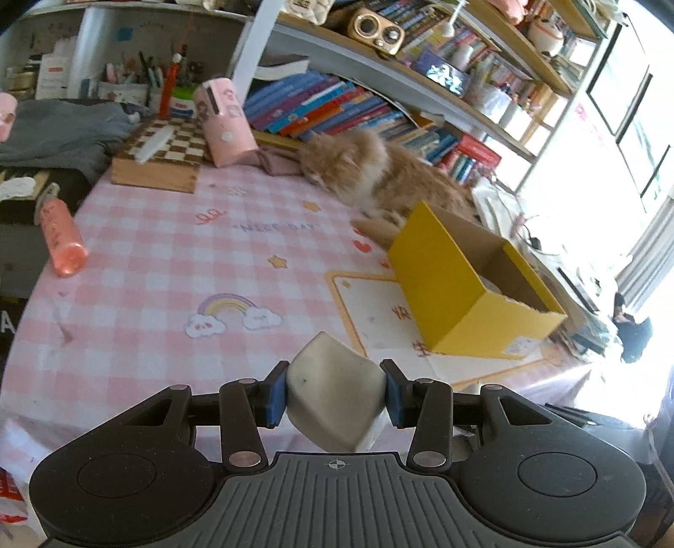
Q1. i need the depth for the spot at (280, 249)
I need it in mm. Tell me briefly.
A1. Maybe 429 millimeters.

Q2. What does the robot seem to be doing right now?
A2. Gripping and moving an object

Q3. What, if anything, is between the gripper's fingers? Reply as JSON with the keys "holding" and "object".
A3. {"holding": true, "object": "rounded off-white block"}

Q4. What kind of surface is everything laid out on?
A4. A table with a pink checked cloth

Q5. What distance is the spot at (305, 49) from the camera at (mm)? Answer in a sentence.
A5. I'd estimate 687 millimeters.

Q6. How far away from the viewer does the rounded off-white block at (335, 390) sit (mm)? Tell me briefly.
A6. 122 millimeters from the camera.

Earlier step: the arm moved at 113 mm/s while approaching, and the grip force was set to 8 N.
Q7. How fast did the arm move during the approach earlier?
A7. The arm moved at 113 mm/s during the approach.

